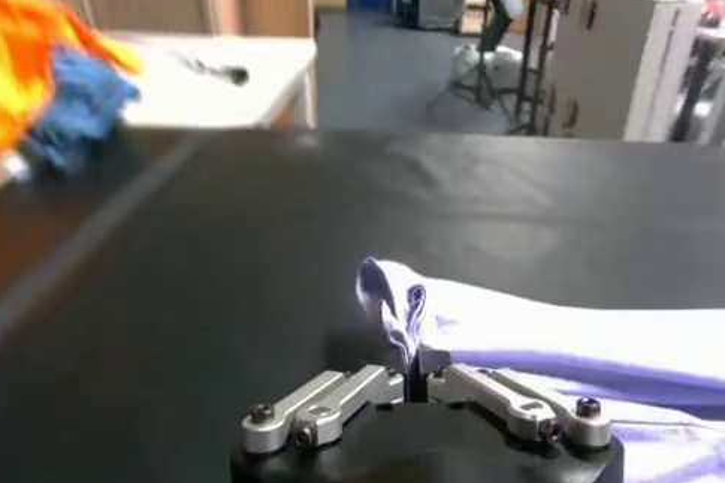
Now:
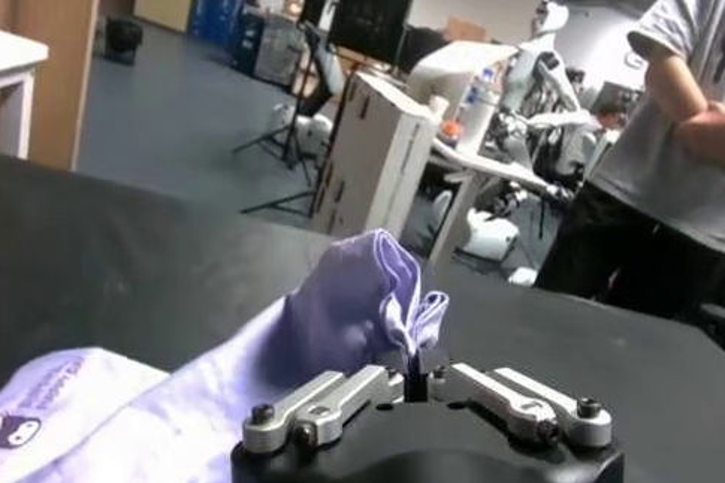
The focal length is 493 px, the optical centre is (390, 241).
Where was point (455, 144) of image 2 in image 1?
[716, 23]
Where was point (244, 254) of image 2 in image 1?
[629, 173]
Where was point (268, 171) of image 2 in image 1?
[466, 116]
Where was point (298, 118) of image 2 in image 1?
[484, 55]
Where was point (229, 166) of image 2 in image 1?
[430, 120]
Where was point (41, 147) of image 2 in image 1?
hidden
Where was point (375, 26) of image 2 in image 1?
out of view
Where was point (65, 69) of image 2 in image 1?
hidden
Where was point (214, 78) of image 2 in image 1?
[386, 41]
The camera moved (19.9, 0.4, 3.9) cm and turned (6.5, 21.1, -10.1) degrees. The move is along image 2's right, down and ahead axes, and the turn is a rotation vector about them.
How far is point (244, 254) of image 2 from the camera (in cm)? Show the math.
Match in image 1: (629, 173)
Lens distortion: small
Corrected for the turn = (629, 173) rotated by (-6.5, -21.1, 10.1) degrees = (434, 257)
Parallax in x = 434 - 244 = 190 px
Pixels from centre = 434 - 390 = 44 px
Depth = (focal length * move right - pixels from centre * move ahead) / parallax = (493 * 19.9 - 44 * 3.9) / 190 = (9810.7 - 171.6) / 190 = 9639.1 / 190 = 50.7 cm
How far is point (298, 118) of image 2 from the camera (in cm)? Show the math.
Match in image 1: (484, 55)
Lens distortion: small
Corrected for the turn = (484, 55) rotated by (-6.5, -21.1, 10.1) degrees = (326, 121)
Parallax in x = 326 - 298 = 28 px
Pixels from centre = 326 - 390 = -64 px
Depth = (focal length * move right - pixels from centre * move ahead) / parallax = (493 * 19.9 - (-64) * 3.9) / 28 = (9810.7 - (-249.6)) / 28 = 10060.3 / 28 = 359.3 cm
